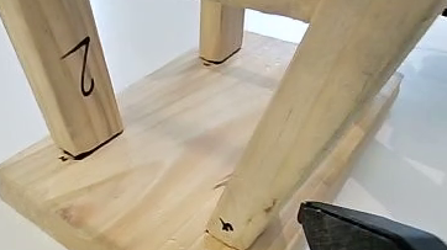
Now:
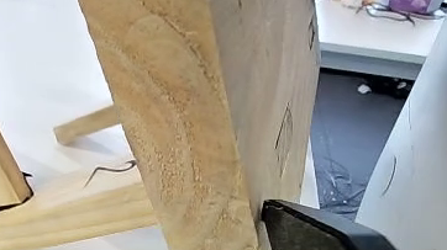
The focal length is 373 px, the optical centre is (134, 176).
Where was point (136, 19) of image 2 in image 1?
moved
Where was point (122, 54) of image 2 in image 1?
moved
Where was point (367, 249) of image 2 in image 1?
on the gripper
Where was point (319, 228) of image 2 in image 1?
on the gripper
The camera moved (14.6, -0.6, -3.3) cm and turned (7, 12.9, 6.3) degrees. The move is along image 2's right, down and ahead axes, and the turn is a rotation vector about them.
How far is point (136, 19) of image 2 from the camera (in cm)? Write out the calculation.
In image 1: it moved, so can't triangulate
Depth by eye ~ 7.9 cm
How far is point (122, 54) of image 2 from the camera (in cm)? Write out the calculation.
In image 1: it moved, so can't triangulate
Depth by eye ~ 8.4 cm
